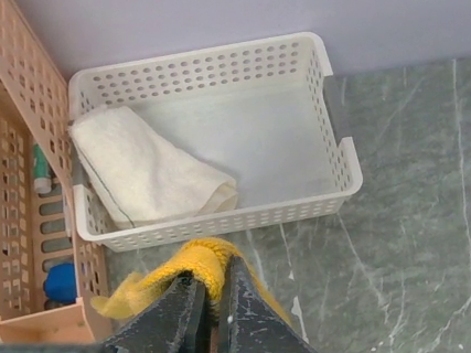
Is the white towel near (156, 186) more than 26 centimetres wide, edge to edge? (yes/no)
no
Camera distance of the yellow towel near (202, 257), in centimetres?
Looks like 13.2 centimetres.
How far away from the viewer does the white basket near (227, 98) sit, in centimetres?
It's about 61.7 centimetres away.
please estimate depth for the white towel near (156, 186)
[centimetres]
Looks like 51.2 centimetres.
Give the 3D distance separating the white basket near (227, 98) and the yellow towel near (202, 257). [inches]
About 20.0 inches.
